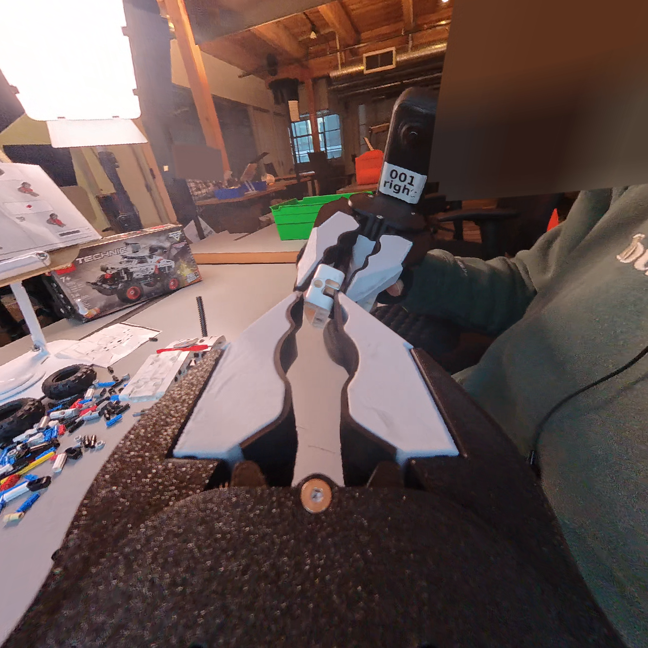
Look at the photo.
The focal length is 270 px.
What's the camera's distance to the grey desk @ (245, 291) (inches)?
Approximately 24.6 in.
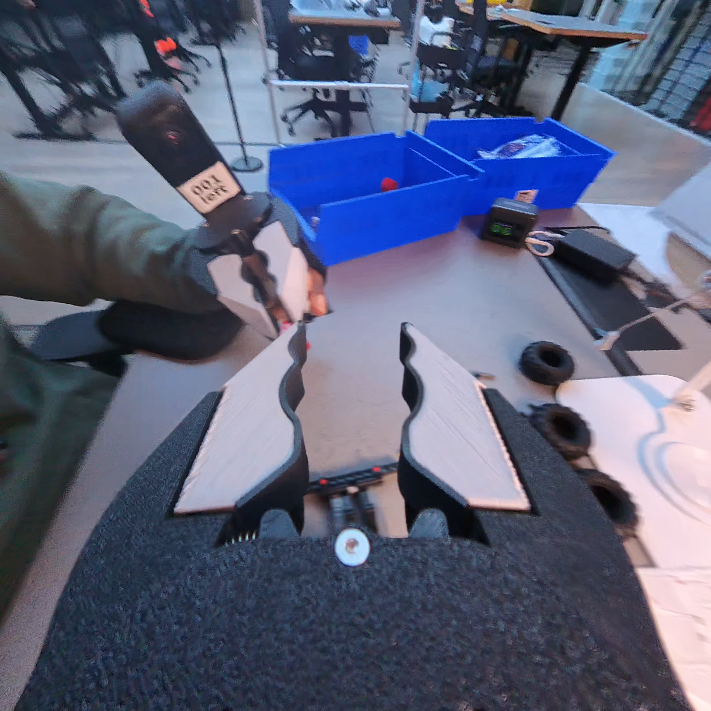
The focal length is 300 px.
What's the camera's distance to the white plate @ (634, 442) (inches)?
Approximately 11.8 in.
